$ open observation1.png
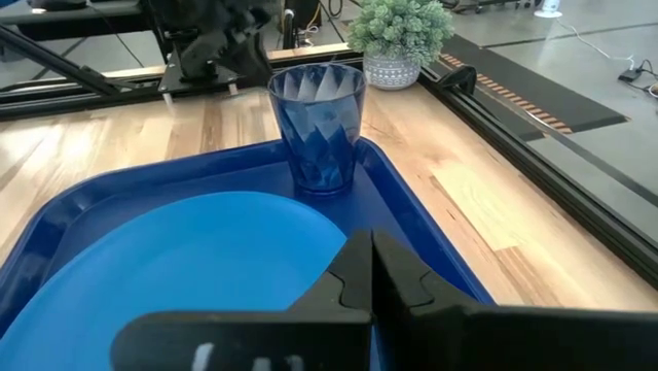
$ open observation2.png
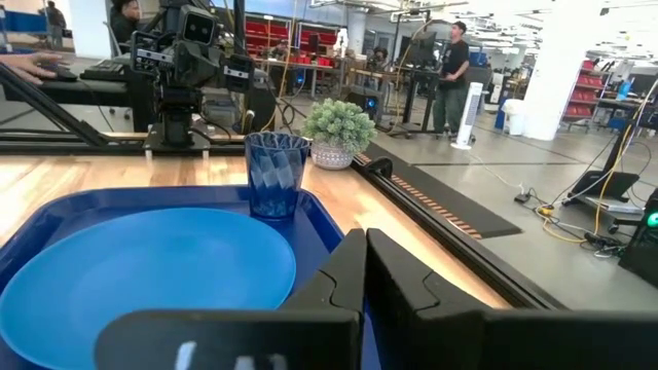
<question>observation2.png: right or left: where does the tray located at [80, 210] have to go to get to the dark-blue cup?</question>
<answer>right</answer>
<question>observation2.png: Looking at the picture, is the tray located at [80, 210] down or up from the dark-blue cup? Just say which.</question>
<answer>down</answer>
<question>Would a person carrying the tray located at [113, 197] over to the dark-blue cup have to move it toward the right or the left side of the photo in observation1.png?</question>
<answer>right</answer>
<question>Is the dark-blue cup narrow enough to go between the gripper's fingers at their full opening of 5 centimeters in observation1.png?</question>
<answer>no</answer>
